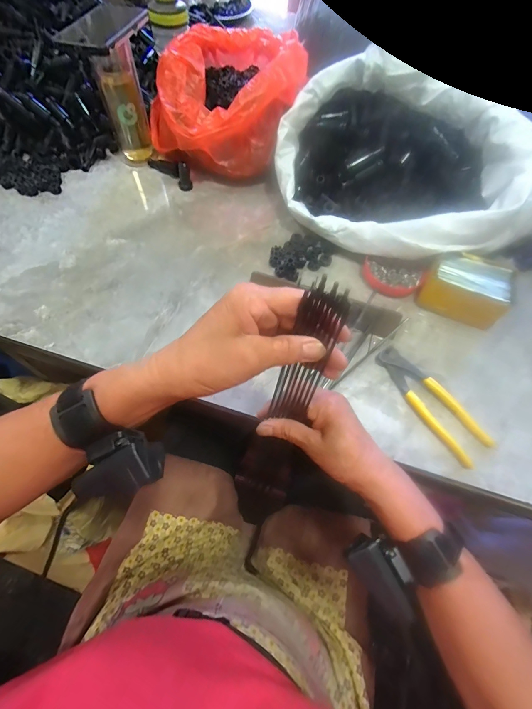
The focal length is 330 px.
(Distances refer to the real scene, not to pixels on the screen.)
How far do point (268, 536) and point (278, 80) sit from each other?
27.60 inches

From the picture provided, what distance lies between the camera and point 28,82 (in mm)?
610

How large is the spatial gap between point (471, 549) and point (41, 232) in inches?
43.18

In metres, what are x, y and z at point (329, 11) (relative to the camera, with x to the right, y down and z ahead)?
(0.136, -0.734, 0.701)

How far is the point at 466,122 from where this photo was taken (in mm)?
476

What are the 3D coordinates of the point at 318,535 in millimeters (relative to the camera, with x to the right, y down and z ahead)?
(73, 254, 460)

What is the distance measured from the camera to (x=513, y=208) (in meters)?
0.415

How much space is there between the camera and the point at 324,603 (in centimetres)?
43.1

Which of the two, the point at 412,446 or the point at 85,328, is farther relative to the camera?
the point at 85,328

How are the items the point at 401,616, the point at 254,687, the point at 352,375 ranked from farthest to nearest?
the point at 352,375
the point at 401,616
the point at 254,687

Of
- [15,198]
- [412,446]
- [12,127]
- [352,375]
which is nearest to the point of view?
[412,446]

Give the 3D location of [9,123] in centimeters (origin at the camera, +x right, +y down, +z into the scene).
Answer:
(-48.6, -43.7, 61.9)

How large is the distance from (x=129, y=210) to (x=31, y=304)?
22.4 centimetres

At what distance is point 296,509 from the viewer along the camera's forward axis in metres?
0.487

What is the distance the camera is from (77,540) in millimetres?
577

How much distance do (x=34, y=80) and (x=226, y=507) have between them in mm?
847

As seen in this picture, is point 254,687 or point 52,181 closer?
point 254,687

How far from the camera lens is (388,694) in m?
0.856

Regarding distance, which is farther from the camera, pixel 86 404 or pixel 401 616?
pixel 401 616

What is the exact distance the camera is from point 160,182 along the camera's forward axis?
599 mm

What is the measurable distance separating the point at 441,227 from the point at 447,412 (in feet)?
0.829

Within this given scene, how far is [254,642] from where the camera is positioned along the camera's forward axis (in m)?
0.321

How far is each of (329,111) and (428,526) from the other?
2.021 feet
